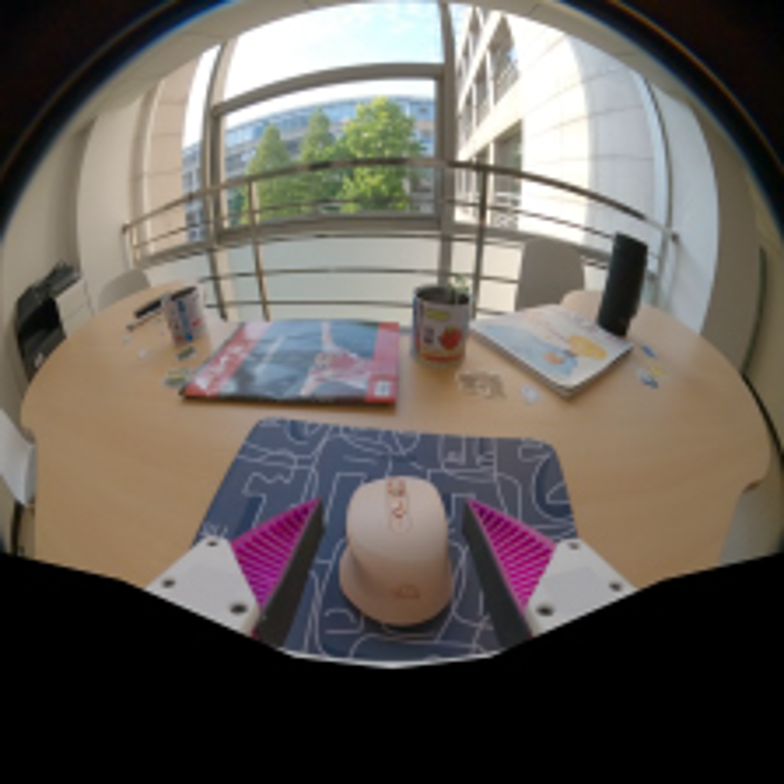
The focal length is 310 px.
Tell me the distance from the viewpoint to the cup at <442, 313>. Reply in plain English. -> It's about 35.1 centimeters away.
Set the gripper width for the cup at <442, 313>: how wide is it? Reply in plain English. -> Maybe 6.4 centimeters.
